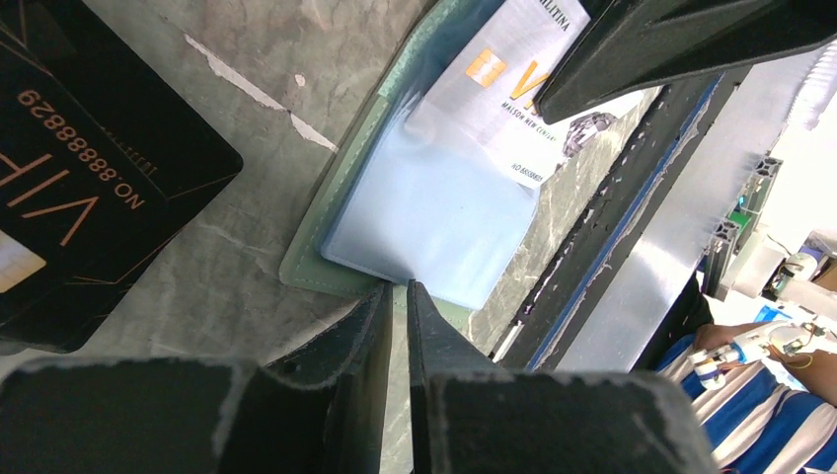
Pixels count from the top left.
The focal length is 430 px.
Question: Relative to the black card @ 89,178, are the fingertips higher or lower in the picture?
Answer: lower

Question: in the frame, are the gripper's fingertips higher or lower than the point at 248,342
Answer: higher

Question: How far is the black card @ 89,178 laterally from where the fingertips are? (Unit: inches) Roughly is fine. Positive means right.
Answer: -2

